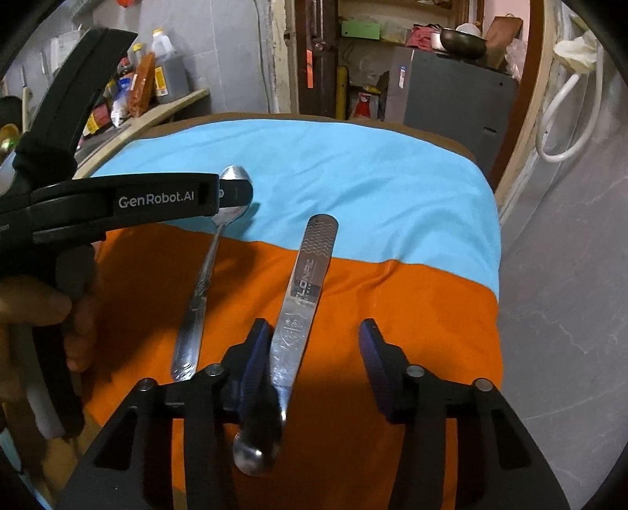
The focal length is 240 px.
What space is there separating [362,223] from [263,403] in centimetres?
12.6

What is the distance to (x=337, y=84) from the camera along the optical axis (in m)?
1.186

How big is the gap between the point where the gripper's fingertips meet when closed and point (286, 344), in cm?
1.9

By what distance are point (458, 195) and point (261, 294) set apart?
171 mm

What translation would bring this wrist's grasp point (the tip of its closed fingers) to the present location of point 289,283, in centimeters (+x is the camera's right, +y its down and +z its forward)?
(-1.4, -2.5, 0.8)

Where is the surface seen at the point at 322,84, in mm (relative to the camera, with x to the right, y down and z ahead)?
(58, -996, 1081)

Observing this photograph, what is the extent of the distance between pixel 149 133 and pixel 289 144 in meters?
0.269

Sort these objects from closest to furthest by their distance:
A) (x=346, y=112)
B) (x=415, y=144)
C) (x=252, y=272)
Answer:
(x=252, y=272), (x=415, y=144), (x=346, y=112)

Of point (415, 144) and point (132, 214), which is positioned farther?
point (415, 144)

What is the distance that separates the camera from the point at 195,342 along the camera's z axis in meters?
0.115

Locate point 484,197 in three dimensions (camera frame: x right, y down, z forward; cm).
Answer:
(15.9, -6.0, 17.5)

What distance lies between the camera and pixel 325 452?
3.33 inches

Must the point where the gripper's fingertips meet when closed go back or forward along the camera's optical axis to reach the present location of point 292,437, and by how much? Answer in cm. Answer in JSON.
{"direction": "back", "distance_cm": 4.0}

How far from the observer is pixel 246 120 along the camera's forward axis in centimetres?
23.1

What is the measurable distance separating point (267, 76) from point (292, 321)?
25.77 inches

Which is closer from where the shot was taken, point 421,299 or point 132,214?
point 132,214

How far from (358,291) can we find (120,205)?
0.408 ft

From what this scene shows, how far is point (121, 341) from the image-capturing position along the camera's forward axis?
111 mm

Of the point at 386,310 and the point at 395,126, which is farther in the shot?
the point at 395,126

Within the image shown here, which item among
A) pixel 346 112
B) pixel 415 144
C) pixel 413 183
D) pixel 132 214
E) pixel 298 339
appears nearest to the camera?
pixel 132 214

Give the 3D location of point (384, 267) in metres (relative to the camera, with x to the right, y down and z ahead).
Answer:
(0.045, 0.003, 0.144)

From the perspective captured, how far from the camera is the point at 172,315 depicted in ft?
0.408

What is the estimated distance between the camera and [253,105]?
57.3 cm

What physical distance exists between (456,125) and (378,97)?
0.719 meters

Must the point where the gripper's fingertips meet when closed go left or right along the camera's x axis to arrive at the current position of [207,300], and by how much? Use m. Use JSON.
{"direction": "left", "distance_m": 0.063}

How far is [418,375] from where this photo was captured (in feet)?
0.231

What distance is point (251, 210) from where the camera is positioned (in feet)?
0.569
